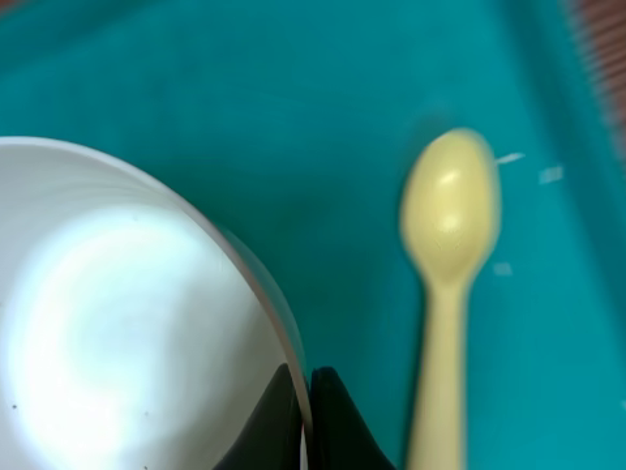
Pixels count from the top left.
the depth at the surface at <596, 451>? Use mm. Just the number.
163
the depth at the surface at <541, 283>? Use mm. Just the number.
162
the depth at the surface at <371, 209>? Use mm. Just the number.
170
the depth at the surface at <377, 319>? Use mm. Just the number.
172
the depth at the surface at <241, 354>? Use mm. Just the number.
104
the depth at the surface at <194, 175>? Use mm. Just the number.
180
